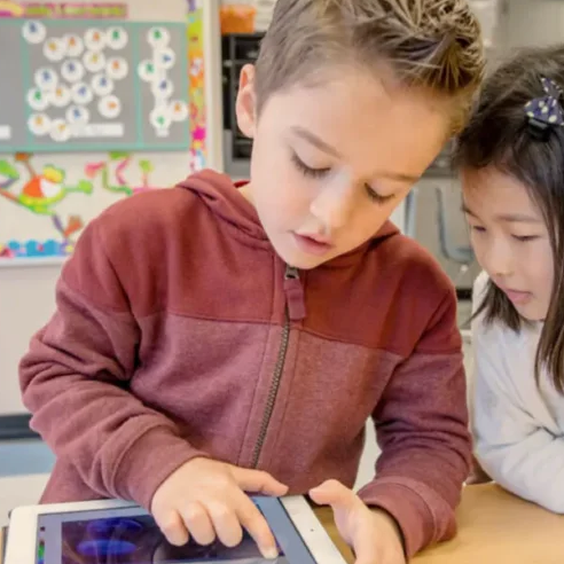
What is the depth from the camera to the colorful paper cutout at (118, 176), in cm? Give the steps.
Edges: (84, 169), (150, 174)
Real span across the line of sight ≈ 21.4 cm
Span in the image = √((150 - 84)² + (174 - 169)²) = 66 px
Focal length ≈ 780 px
Distance from the camera = focal length · real span / span in the image = 780 · 21.4 / 66 = 252.9 cm
